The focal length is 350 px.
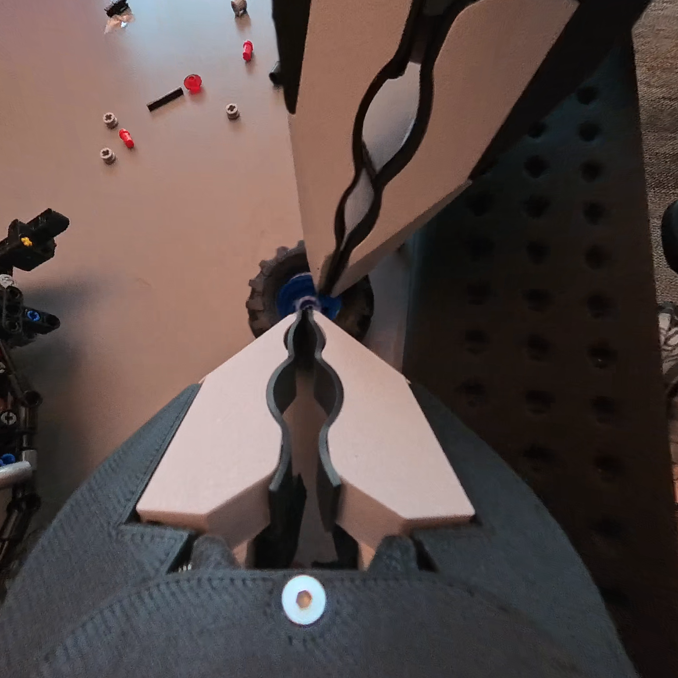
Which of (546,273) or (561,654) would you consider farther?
(546,273)

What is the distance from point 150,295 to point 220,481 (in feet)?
0.472

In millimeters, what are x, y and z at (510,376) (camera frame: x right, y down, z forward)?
(67, 16, 147)

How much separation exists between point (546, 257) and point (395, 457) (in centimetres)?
12.9

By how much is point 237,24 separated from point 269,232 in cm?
15.5

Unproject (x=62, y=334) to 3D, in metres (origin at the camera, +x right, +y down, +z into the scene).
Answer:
(-0.145, -0.002, 0.171)

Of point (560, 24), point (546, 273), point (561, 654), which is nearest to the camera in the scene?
point (561, 654)

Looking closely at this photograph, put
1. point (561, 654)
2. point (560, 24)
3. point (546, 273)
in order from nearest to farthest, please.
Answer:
point (561, 654) → point (560, 24) → point (546, 273)

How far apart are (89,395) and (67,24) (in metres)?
0.260

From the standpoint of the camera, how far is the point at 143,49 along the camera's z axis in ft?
0.746

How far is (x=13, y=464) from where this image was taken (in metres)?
0.111

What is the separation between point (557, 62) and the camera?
97mm

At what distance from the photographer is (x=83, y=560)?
5.2cm

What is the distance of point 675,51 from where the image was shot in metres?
1.173

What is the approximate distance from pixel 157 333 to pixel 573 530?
19.3 centimetres

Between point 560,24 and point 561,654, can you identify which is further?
point 560,24

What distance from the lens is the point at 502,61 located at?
0.318ft

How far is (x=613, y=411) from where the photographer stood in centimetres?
14.3

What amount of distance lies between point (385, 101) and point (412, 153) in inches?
5.06

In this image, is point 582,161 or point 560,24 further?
point 582,161

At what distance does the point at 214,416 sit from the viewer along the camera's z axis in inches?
3.22

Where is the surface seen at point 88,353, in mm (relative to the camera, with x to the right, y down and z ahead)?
(-129, 8, 168)

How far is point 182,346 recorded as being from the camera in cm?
17.0
